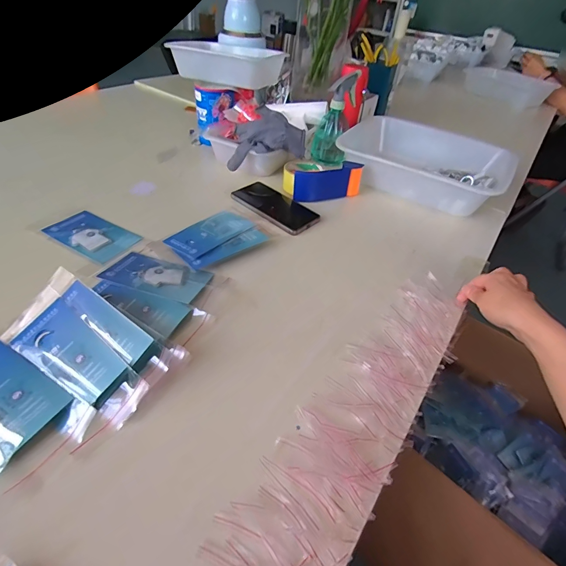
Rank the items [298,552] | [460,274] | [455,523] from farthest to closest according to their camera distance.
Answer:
[455,523]
[460,274]
[298,552]

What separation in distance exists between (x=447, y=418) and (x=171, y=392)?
0.831 m

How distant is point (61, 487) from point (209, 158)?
26.42 inches

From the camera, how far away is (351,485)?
30.7 cm

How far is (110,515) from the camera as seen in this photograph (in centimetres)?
27.7

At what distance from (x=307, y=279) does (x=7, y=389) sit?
0.366 meters

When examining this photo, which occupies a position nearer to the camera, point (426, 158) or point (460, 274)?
point (460, 274)

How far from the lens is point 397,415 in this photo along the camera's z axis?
361 millimetres

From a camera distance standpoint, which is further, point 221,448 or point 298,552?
point 221,448

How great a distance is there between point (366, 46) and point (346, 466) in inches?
44.52

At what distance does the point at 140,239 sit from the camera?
0.558 m

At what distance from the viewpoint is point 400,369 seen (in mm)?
404

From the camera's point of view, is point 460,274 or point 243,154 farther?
point 243,154

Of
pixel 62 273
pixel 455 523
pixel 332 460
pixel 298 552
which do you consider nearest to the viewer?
pixel 298 552

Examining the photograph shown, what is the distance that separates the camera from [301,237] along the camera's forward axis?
0.590 m

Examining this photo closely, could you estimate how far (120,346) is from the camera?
0.365 metres

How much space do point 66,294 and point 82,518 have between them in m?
0.239

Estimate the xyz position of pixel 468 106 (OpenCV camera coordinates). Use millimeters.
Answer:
(822, -781, 1527)

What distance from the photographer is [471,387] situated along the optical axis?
1.001m

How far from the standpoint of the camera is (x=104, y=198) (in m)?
0.643

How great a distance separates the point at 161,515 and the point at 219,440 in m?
0.074

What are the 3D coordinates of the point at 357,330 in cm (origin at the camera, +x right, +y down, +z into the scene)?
(9.5, 6.1, 43.7)

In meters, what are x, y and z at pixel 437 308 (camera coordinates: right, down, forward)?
(0.216, 0.035, 0.481)
